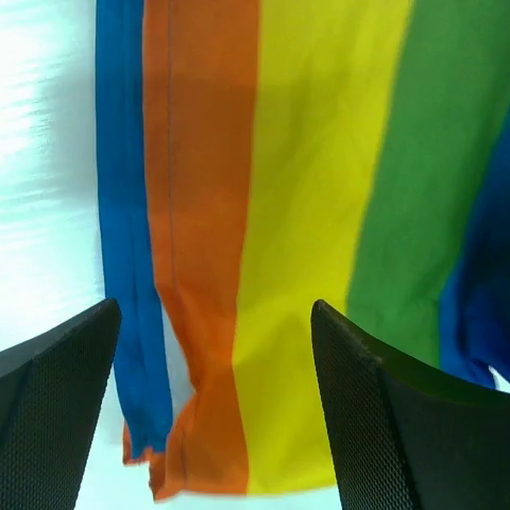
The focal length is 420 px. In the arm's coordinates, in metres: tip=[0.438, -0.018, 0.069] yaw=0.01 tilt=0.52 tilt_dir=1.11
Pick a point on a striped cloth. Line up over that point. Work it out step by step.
Striped cloth: at (315, 213)
Where the gripper would land: (186, 244)
Offset right in the picture ≈ 0.065 m
Offset up in the picture ≈ 0.011 m
Picture right, in the arm's axes = (cos(yaw), sin(yaw)) = (cos(0.01), sin(0.01)) = (1.000, 0.010)
Picture up, in the arm's axes = (-sin(yaw), cos(yaw)) = (-0.010, 1.000)
Move = offset right × picture right + offset up × picture up = 0.065 × (1.000, 0.010) + 0.011 × (-0.010, 1.000) = (0.065, 0.012) m
New position = tip + move = (0.438, -0.018) + (0.065, 0.012) = (0.503, -0.006) m
Length of the move = √(0.065² + 0.012²) = 0.066 m
Lined up before moving (within 0.02 m)? 0.066 ≥ 0.02, so no
